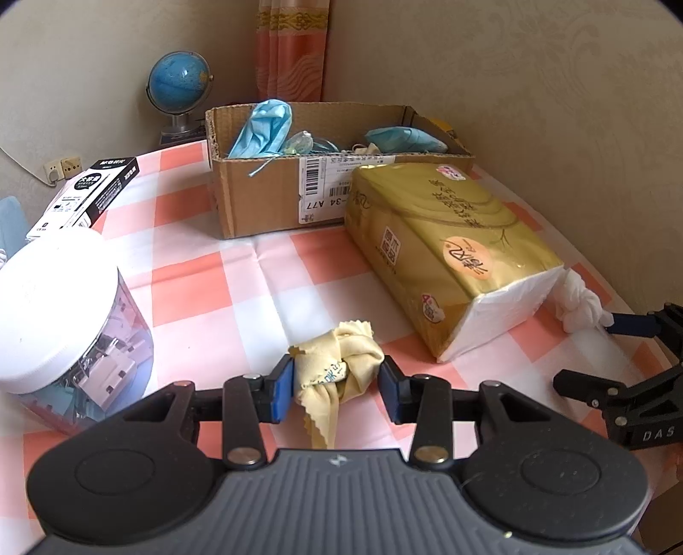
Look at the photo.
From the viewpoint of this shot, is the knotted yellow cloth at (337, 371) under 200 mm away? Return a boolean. True
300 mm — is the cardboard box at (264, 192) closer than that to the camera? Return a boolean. True
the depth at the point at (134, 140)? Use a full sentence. Looking through the camera, the point at (134, 140) is about 916 mm away.
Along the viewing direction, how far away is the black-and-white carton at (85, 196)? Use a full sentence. The image puts the black-and-white carton at (85, 196) at a depth of 239 mm.
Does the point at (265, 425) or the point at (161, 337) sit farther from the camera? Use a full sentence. Ranking the point at (265, 425) and the point at (161, 337) by depth, the farther comes out as the point at (161, 337).
